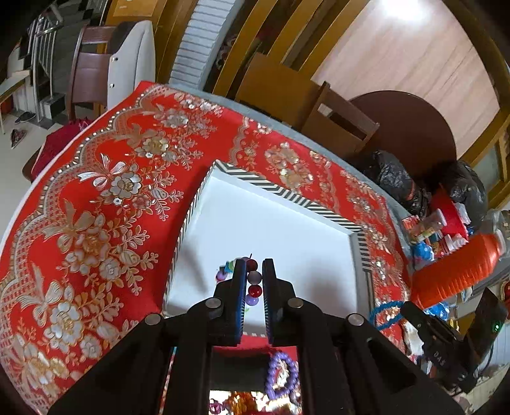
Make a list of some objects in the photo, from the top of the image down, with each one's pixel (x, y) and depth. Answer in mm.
- brown wooden chair: [269, 87]; 811 mm
- brown wooden chair: [333, 122]; 841 mm
- black plastic bag: [382, 167]; 772 mm
- white tray: [235, 212]; 297 mm

